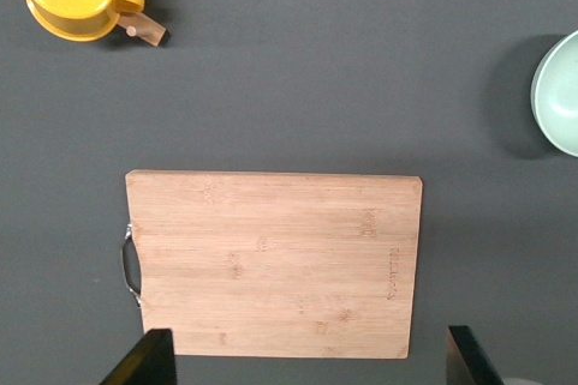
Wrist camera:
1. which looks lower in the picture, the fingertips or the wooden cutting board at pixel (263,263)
The fingertips.
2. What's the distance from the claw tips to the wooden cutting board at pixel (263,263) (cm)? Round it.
39 cm.
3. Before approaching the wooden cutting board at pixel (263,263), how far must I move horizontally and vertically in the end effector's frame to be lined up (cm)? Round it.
8 cm to the left, 7 cm down.
